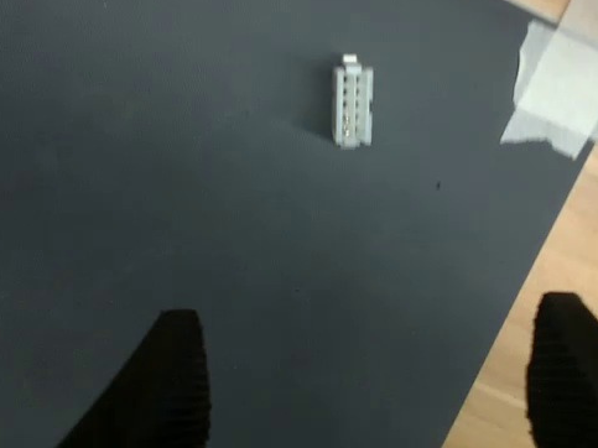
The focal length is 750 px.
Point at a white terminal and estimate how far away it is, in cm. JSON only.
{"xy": [353, 103], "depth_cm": 24.9}
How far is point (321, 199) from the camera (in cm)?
27.0
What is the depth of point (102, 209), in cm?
26.0
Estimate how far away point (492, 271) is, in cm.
28.2
